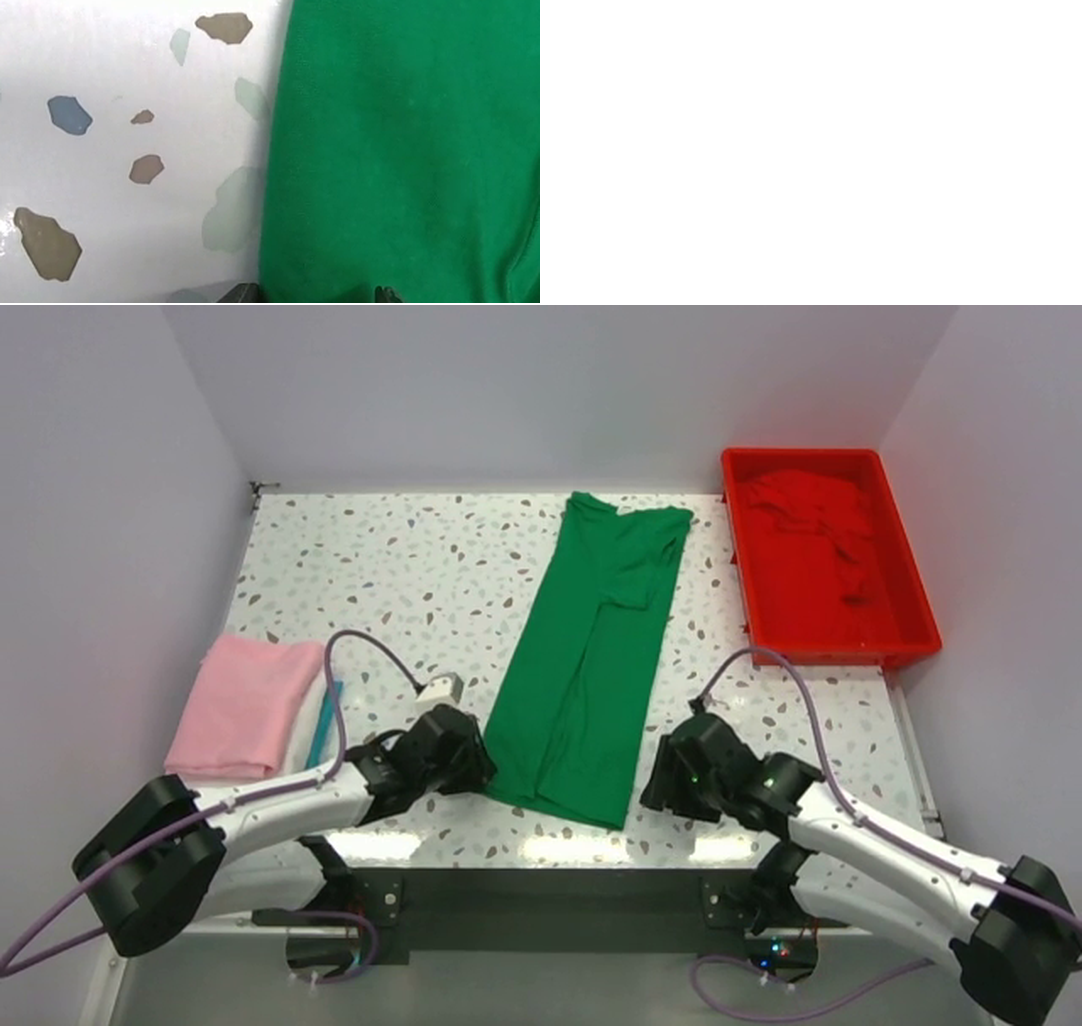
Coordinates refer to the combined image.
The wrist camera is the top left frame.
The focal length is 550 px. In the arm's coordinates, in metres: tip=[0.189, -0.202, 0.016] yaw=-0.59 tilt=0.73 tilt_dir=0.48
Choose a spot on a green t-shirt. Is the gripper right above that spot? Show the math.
Green t-shirt: pixel (492, 117)
Spot straight below the gripper: (308, 289)
Gap right in the picture ≈ 0.063 m
Gap up in the picture ≈ 0.047 m
Picture right, in the arm's axes = (cos(yaw), sin(yaw)) = (cos(-0.59), sin(-0.59)) = (0.831, -0.556)
Picture up, in the arm's axes = (-sin(yaw), cos(yaw)) = (0.556, 0.831)
Move = gap right × picture right + gap up × picture up = 0.063 × (0.831, -0.556) + 0.047 × (0.556, 0.831) = (0.078, 0.004) m
Goal = tip + move = (0.189, -0.202) + (0.078, 0.004) = (0.267, -0.198) m
Length of the move = √(0.078² + 0.004²) = 0.078 m
Lined up (within 0.02 m)? 0.078 ≥ 0.02, so no
